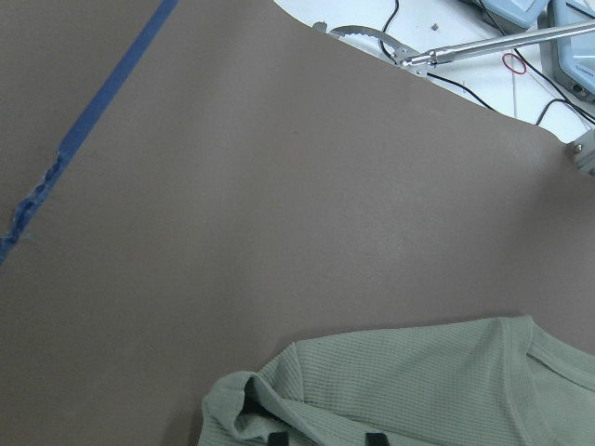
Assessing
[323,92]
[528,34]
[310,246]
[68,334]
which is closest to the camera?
[68,334]

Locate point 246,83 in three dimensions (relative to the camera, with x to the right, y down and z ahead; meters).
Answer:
(-0.037, -0.102, 0.310)

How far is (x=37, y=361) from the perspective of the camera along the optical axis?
0.193 metres

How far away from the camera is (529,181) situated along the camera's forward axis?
0.361 metres

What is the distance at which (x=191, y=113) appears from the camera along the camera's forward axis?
28.2cm

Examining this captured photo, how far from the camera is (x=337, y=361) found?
23.8cm

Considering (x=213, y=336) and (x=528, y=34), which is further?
(x=528, y=34)

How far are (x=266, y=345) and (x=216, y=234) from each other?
69mm

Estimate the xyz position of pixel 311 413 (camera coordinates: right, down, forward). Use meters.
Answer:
(0.007, 0.094, 0.217)

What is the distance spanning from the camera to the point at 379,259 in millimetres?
277

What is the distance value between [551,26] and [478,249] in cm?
60.4

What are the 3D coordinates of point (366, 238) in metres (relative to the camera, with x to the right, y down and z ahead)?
(0.045, 0.008, 0.282)

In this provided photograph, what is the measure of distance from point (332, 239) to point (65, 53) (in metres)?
0.206

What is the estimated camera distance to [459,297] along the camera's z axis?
0.284m

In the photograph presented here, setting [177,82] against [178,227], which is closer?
[178,227]

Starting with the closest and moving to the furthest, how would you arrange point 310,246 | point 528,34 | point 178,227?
point 178,227
point 310,246
point 528,34

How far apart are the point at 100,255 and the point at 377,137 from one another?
0.686 feet

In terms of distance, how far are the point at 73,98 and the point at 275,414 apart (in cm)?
21.5

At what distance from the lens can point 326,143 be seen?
1.010 feet

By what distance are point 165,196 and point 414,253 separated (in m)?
0.163

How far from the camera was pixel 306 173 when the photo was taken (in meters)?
0.291

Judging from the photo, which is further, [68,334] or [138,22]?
[138,22]

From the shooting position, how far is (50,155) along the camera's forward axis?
0.784 feet
